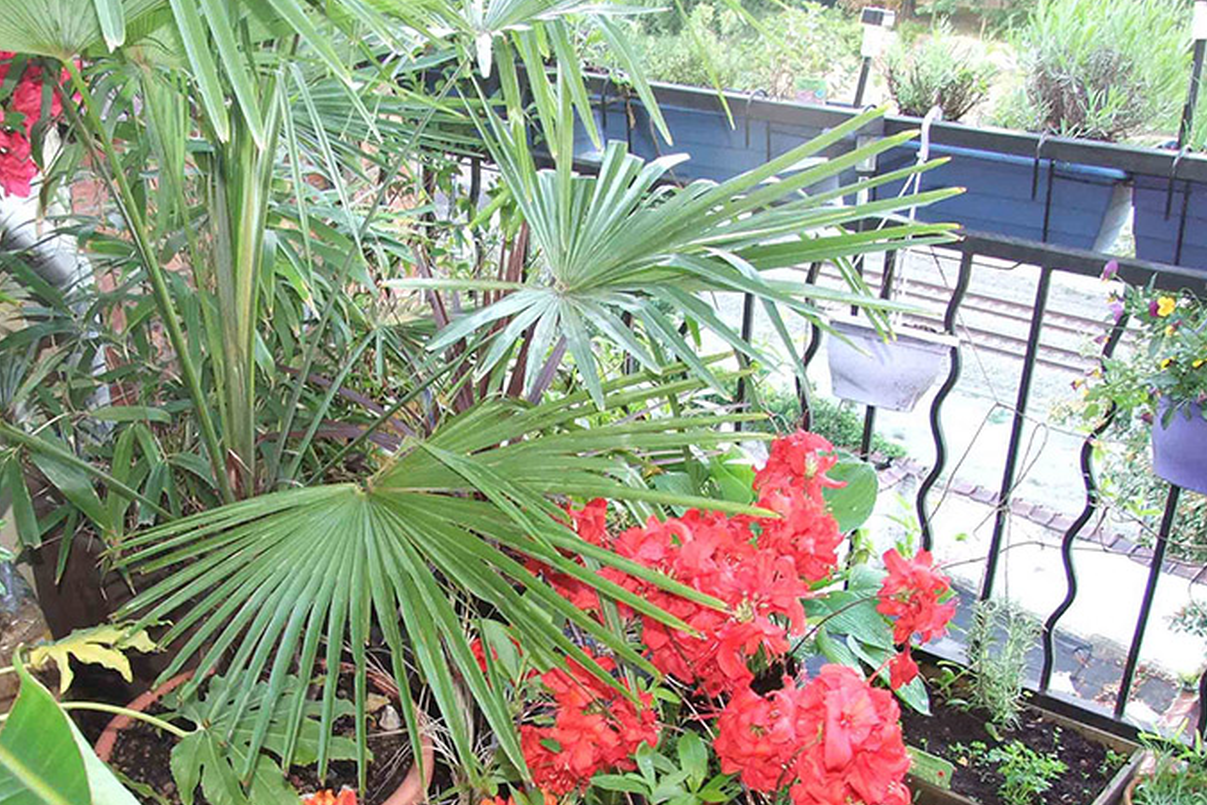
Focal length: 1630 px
Figure out the length of the hanging basket seen at (886, 363). ~0.20 metres
Between the blue storage container seen at (1018, 195) and the hanging basket seen at (886, 363), what's the distance? ~0.51 metres
For this image, determine the depth of the hanging basket seen at (886, 363). ~2.69 metres
